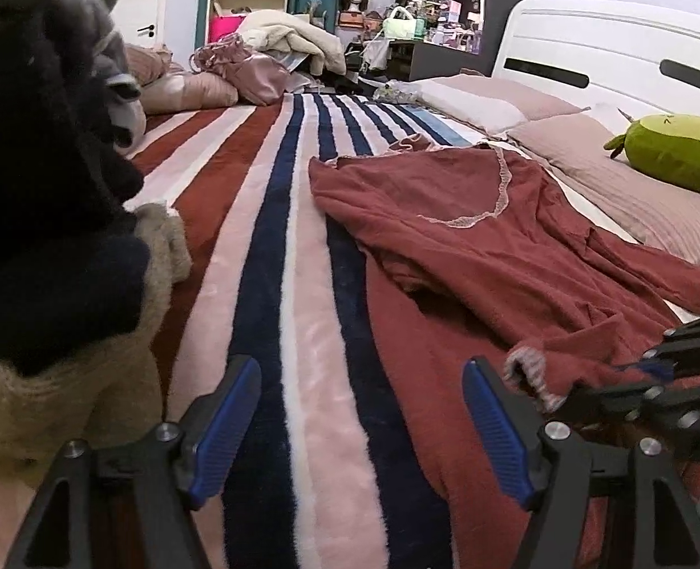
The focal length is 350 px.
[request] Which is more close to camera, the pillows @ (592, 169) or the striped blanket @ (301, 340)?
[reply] the striped blanket
